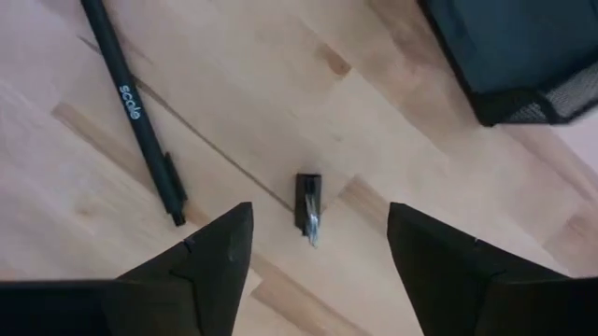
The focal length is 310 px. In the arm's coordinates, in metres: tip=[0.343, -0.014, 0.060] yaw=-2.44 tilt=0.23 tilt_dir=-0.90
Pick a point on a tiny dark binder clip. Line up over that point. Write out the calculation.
Tiny dark binder clip: at (308, 201)
Going straight down, the gripper lands at: (315, 183)
Error right in the image ≈ -0.004 m
Error up in the image ≈ -0.011 m
Image right, in the arm's axes = (cos(yaw), sin(yaw)) = (cos(-2.44), sin(-2.44)) = (-0.764, -0.645)
Image up, in the arm's axes = (-sin(yaw), cos(yaw)) = (0.645, -0.764)
Move = error right × image right + error up × image up = -0.004 × (-0.764, -0.645) + (-0.011) × (0.645, -0.764) = (-0.004, 0.011) m
New position = tip + move = (0.343, -0.014) + (-0.004, 0.011) = (0.339, -0.003) m
Distance to move = √((-0.004)² + 0.011²) = 0.012 m
Already lined up (within 0.02 m)? 0.012 < 0.02, so yes
